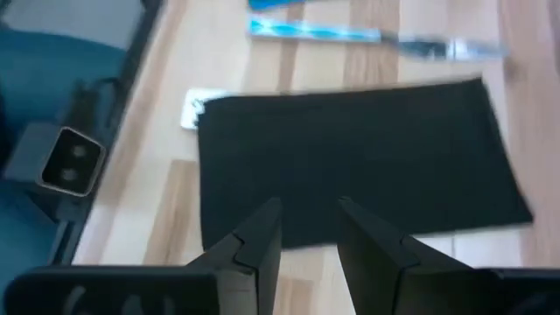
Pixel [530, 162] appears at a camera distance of 21.4 centimetres.
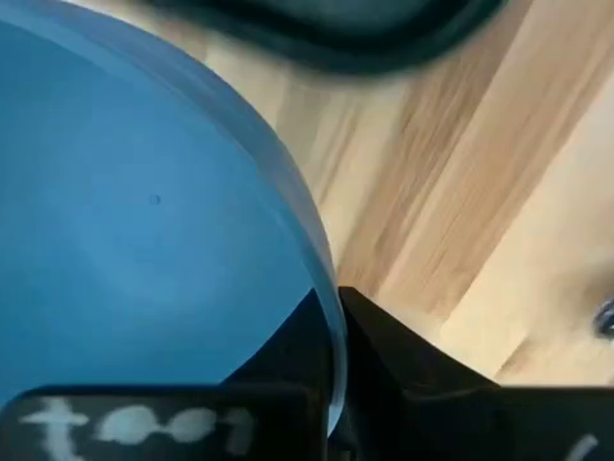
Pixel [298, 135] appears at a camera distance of 21.5 centimetres.
